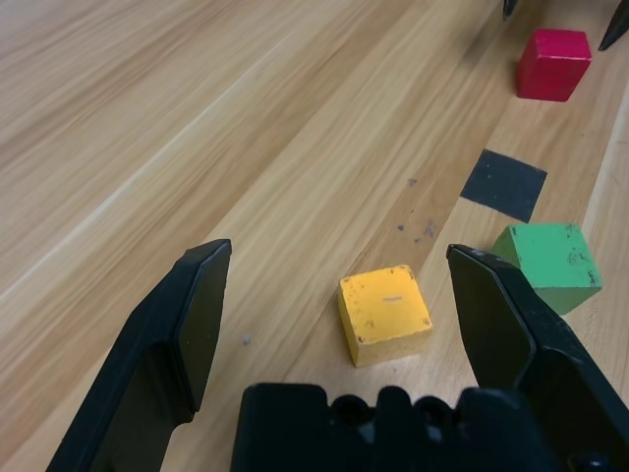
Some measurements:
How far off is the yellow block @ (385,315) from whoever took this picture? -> The yellow block @ (385,315) lies at roughly 0.189 m from the camera.
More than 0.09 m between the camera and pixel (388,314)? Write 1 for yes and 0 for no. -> 1
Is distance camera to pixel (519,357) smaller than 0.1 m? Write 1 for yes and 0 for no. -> 1
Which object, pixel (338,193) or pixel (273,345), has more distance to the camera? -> For pixel (338,193) versus pixel (273,345), the deeper object is pixel (338,193).
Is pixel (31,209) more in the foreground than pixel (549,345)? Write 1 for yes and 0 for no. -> 0
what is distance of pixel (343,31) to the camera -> Pixel (343,31) appears at a camera distance of 0.390 m.
